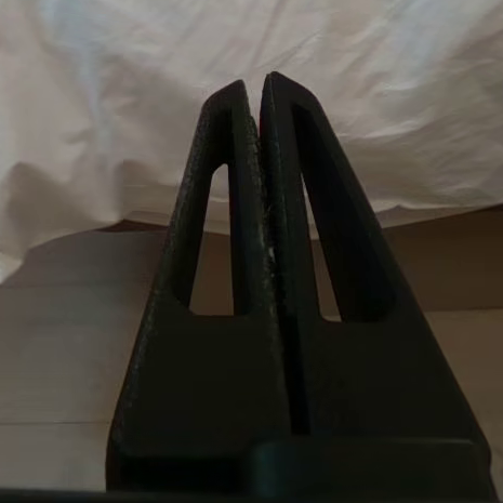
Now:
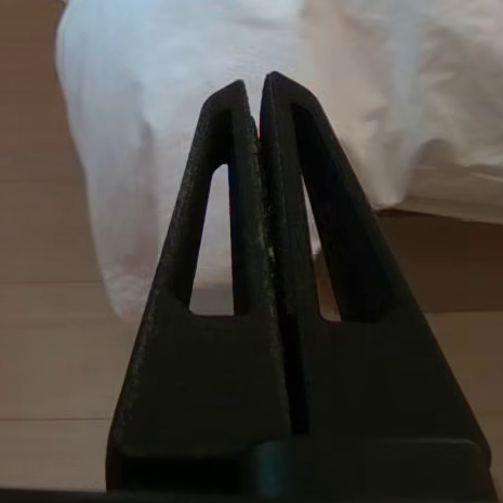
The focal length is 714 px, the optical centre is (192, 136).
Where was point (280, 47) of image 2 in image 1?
out of view
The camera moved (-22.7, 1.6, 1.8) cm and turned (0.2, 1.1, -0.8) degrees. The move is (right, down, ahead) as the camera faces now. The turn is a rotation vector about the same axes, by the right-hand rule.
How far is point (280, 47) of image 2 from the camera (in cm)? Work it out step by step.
Same point in image 1: out of view, so can't triangulate
Estimated depth ≈ 48.4 cm
